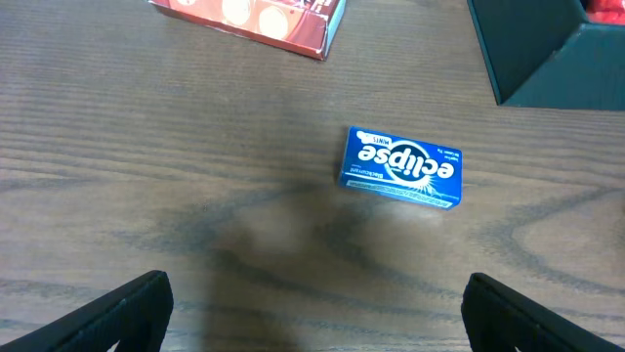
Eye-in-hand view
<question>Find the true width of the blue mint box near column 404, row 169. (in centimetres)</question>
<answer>3.9 centimetres</answer>
